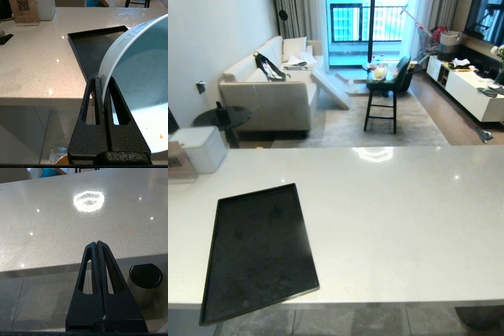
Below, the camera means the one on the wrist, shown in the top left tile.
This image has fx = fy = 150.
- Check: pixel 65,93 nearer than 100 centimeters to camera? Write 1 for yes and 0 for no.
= 1
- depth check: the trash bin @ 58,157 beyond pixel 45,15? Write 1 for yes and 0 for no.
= 1
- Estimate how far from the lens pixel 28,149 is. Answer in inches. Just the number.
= 31.1
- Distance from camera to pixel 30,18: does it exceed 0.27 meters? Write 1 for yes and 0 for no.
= 1
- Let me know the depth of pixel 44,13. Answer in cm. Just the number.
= 67.0
